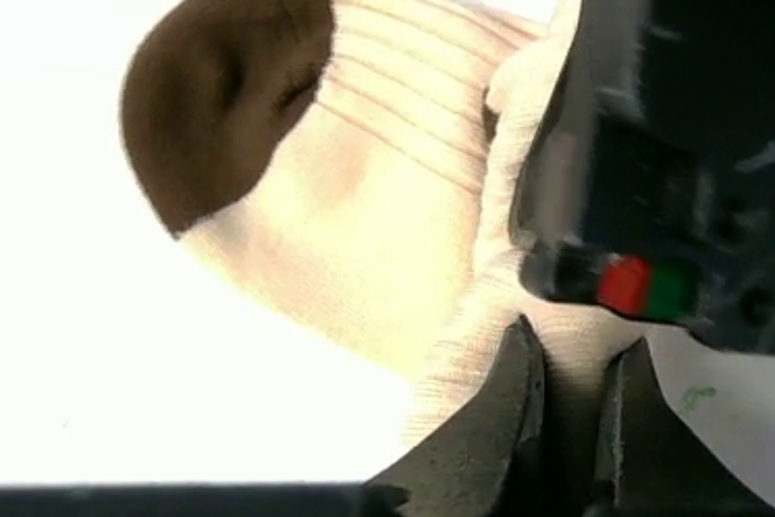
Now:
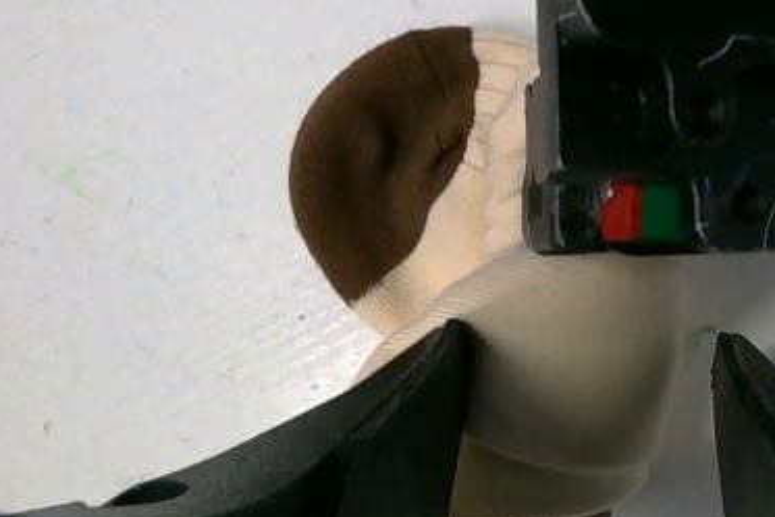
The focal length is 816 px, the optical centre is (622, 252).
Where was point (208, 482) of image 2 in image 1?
on the gripper
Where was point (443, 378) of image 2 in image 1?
on the gripper
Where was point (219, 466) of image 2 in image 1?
on the gripper
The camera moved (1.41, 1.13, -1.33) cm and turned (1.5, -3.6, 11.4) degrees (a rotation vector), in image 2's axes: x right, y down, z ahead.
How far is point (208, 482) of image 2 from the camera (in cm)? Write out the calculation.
Match in image 1: it moves with the camera, so can't triangulate
Depth by eye ≈ 7.7 cm
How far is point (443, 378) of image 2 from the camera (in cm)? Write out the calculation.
Match in image 1: it moves with the camera, so can't triangulate
Depth by eye ≈ 12.6 cm
